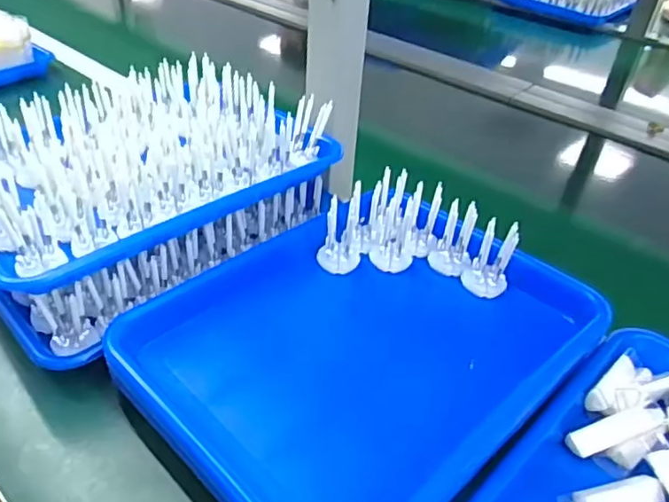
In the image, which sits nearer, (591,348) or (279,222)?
(591,348)

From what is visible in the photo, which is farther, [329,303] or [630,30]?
[630,30]

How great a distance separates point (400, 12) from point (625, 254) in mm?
850

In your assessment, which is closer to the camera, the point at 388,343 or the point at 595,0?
the point at 388,343

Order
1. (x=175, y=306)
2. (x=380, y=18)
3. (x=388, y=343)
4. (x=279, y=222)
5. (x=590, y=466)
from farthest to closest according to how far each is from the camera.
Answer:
(x=380, y=18) > (x=279, y=222) > (x=388, y=343) > (x=175, y=306) > (x=590, y=466)

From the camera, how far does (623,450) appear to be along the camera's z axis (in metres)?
0.414

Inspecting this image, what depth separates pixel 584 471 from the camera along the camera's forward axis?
0.414 metres

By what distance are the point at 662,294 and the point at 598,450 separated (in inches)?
48.19

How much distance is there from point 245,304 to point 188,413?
122 millimetres

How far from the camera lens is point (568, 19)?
4.001 ft

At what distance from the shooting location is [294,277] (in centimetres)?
51.9

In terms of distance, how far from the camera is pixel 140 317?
442 mm

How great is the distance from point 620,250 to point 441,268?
1229mm

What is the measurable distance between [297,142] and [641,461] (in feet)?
1.256

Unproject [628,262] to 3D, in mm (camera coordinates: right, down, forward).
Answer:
(753, 33, 1572)

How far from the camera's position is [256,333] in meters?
0.487

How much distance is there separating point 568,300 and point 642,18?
90.7cm

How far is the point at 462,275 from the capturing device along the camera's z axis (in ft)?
1.725

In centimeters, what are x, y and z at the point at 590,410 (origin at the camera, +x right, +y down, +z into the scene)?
(18.7, 11.8, 44.3)

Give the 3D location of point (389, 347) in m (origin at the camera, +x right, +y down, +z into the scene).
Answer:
(0.046, 0.083, 0.508)

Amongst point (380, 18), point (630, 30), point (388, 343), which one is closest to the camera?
point (388, 343)

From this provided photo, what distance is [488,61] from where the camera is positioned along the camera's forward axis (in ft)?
4.696

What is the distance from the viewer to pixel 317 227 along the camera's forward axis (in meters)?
0.535
